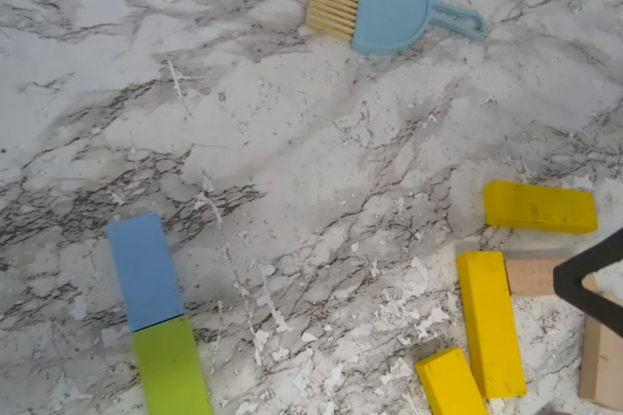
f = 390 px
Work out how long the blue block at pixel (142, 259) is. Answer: Roughly 0.060 meters.
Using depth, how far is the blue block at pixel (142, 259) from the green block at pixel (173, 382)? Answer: Roughly 0.067 meters.
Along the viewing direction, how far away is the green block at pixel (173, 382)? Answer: Roughly 0.212 meters.
